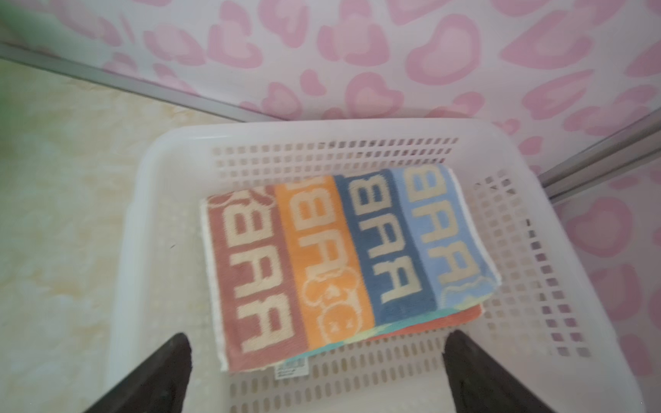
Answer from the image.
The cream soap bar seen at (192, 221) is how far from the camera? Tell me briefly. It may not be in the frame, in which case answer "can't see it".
can't see it
Report the depth value at the spot at (251, 33). Tell me briefly.
The spot at (251, 33) sits about 10.8 inches away.
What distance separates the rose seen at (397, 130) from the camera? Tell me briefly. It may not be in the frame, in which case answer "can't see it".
can't see it
